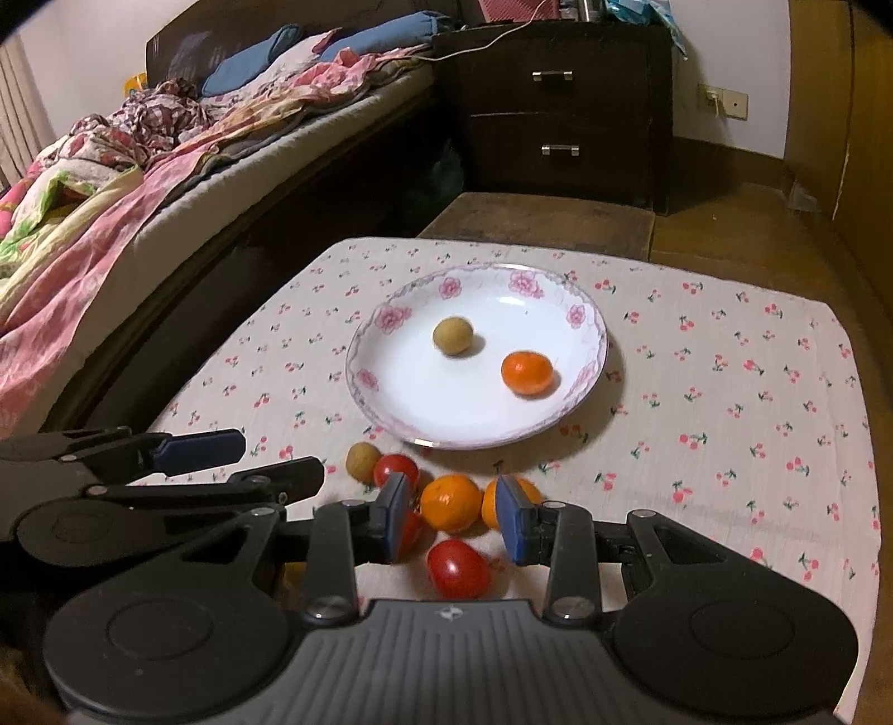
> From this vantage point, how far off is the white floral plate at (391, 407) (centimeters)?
I'd say 28.9 cm.
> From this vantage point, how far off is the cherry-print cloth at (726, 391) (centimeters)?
I'd say 25.5 cm.
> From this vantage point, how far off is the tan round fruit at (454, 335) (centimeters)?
I'd say 31.3 cm.
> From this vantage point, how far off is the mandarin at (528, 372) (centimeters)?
I'd say 27.1 cm.
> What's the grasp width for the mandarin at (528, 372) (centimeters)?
I'd say 3.5 cm.
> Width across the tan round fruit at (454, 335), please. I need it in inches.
Close to 1.3 in.
